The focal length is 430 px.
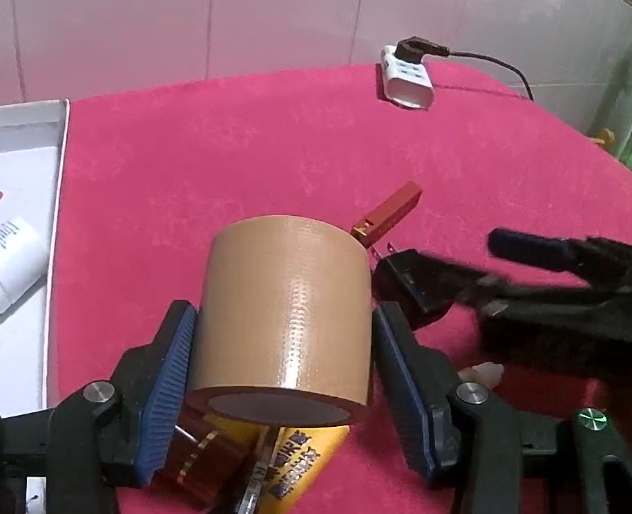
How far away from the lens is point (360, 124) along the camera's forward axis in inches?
15.76

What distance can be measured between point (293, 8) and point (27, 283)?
0.397 meters

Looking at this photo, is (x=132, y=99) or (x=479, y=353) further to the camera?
(x=132, y=99)

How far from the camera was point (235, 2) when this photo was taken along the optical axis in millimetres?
379

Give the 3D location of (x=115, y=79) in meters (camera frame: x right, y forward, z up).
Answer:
(-0.199, 0.365, 0.174)

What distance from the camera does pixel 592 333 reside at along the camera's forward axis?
0.123 meters

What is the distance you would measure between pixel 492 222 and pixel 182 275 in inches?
9.49

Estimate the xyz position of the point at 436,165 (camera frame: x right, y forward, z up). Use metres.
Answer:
(0.110, 0.371, 0.081)

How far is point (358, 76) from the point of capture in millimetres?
492

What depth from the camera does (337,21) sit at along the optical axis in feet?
1.517

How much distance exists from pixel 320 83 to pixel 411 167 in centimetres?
17.1

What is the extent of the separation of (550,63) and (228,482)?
103.9cm

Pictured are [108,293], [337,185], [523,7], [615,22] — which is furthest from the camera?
[615,22]

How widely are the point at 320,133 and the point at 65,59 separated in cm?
25.8

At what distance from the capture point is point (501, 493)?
0.189 ft

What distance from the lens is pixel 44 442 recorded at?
0.218 feet

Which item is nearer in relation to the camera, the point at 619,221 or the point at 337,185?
the point at 337,185

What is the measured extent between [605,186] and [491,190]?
189 millimetres

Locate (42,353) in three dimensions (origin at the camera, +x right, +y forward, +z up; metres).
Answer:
(-0.137, 0.180, -0.053)

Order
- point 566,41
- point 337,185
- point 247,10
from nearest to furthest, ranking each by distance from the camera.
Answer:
point 337,185 < point 247,10 < point 566,41

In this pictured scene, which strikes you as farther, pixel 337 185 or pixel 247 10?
pixel 247 10

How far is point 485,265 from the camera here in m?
0.287

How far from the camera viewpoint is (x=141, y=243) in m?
0.248
